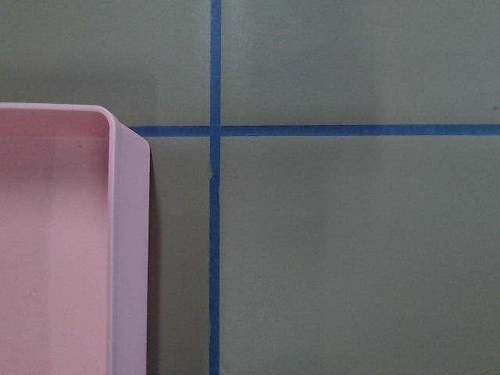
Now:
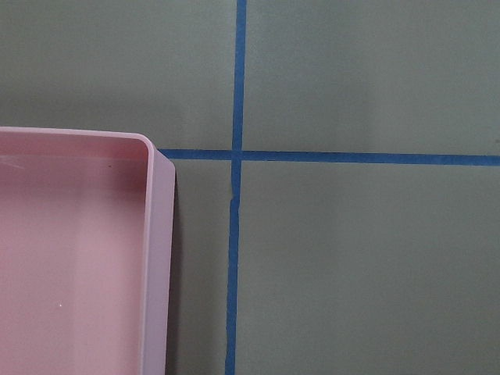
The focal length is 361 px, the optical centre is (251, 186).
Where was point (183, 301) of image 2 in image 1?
[164, 287]
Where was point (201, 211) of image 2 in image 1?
[179, 192]
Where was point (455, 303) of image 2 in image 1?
[451, 282]
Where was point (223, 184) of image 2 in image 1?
[201, 163]
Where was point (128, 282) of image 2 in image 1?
[104, 269]
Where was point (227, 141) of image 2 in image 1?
[205, 115]
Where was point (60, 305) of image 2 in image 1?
[34, 295]
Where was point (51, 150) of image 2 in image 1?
[14, 130]
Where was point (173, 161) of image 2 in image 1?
[148, 139]
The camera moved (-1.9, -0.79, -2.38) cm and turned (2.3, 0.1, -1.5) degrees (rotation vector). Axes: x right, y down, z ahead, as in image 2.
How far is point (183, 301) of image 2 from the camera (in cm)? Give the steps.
Match in image 1: (164, 287)
Lens distortion: small
Corrected for the turn = (164, 287) rotated by (-2.3, -0.1, 1.5) degrees = (159, 300)
Parallax in x = 159 − 183 = -24 px
Pixels from centre = 159 − 251 = -92 px
Depth = (focal length × move right − pixels from centre × move ahead) ÷ parallax = (361 × (-1.9) − (-92) × (-2.38)) ÷ (-24) = (-685.9 − 218.96) ÷ (-24) = -904.86 ÷ (-24) = 37.7 cm
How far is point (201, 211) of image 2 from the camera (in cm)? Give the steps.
Match in image 1: (179, 192)
Lens distortion: small
Corrected for the turn = (179, 192) rotated by (-2.3, -0.1, 1.5) degrees = (178, 205)
Parallax in x = 178 − 201 = -23 px
Pixels from centre = 178 − 251 = -73 px
Depth = (focal length × move right − pixels from centre × move ahead) ÷ parallax = (361 × (-1.9) − (-73) × (-2.38)) ÷ (-23) = (-685.9 − 173.74) ÷ (-23) = -859.64 ÷ (-23) = 37.4 cm
